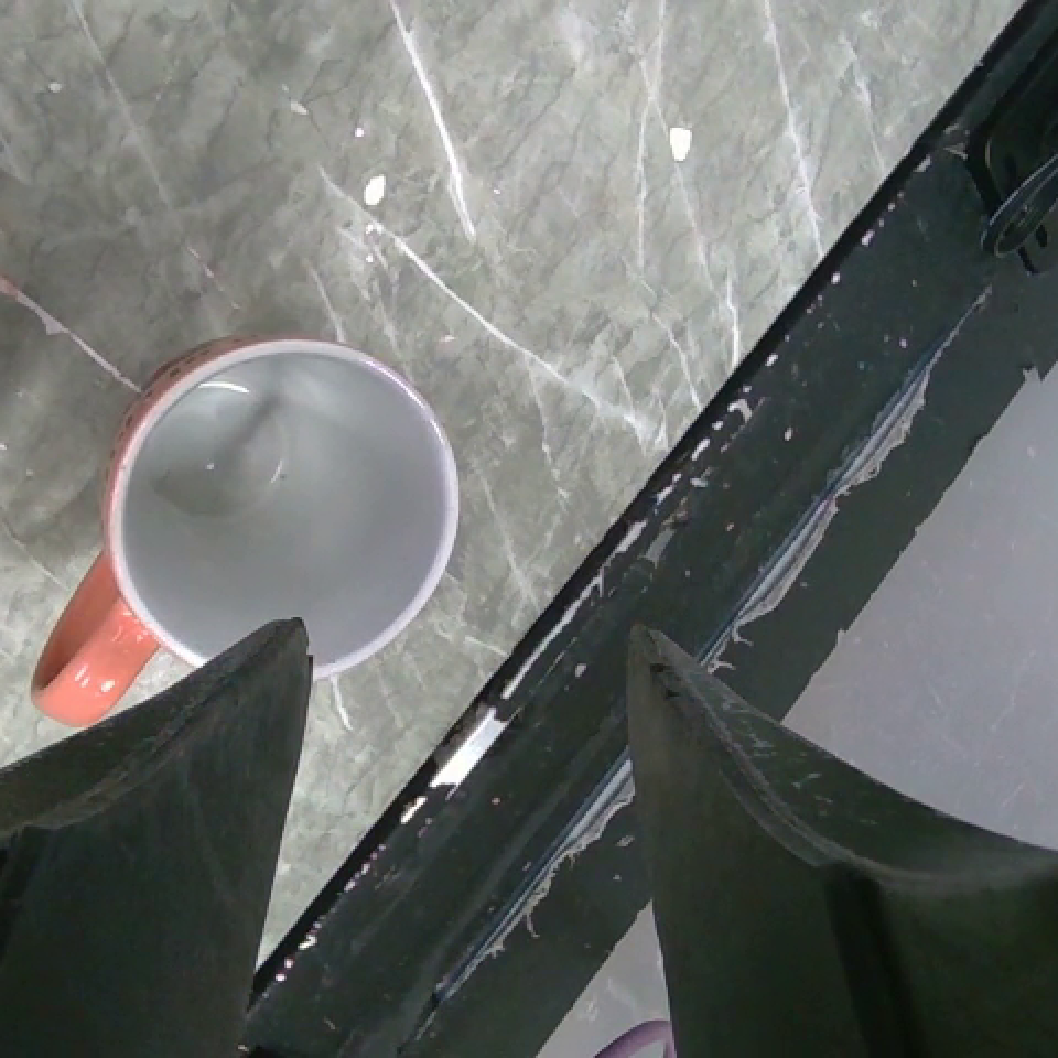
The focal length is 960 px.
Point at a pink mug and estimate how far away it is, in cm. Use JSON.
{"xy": [278, 497], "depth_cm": 26.3}
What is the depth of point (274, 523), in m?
0.26
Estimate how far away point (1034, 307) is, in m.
0.40
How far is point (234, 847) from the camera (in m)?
0.11
